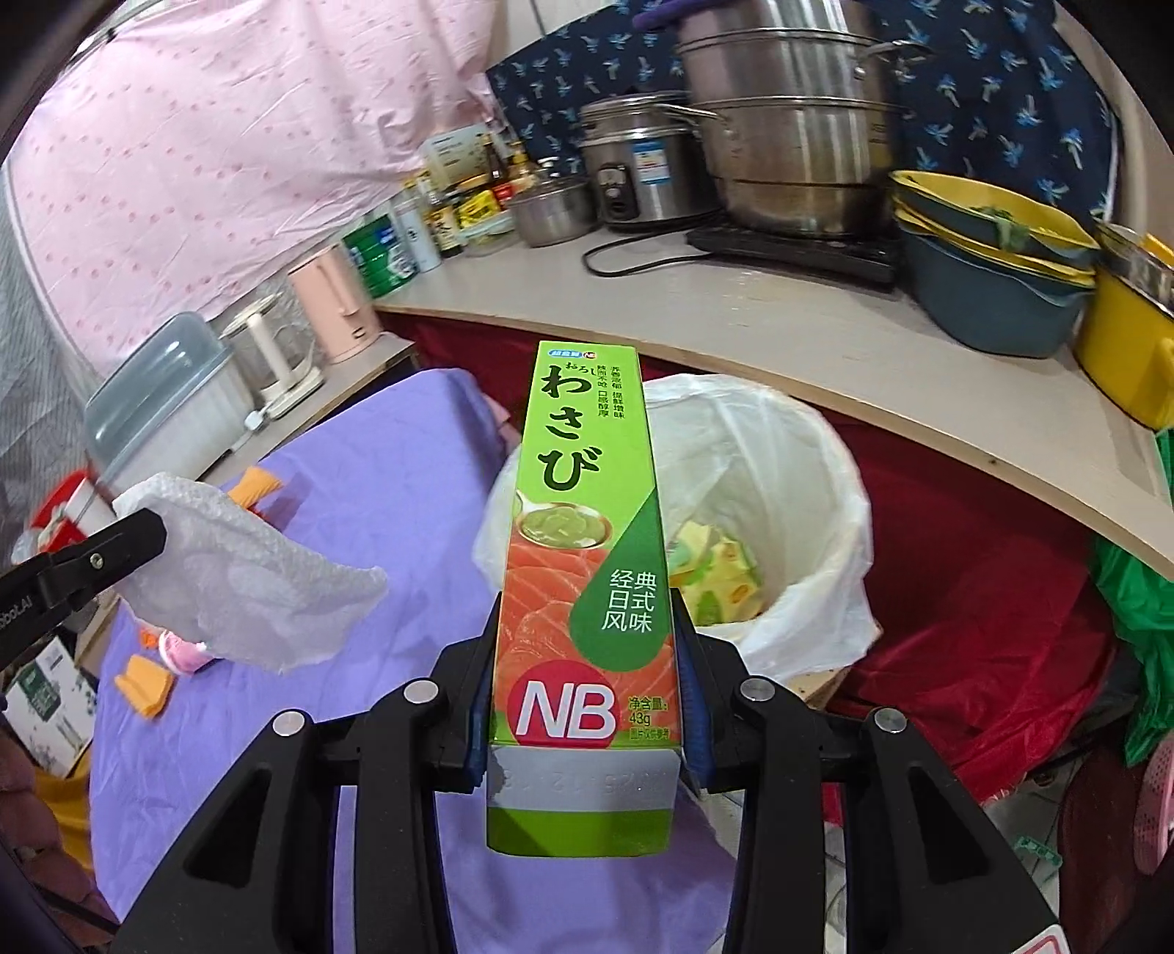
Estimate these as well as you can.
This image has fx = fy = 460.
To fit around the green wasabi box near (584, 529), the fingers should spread 0.037 m.
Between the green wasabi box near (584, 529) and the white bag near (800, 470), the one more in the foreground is the green wasabi box.
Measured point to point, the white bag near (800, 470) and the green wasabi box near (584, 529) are 0.272 m apart.
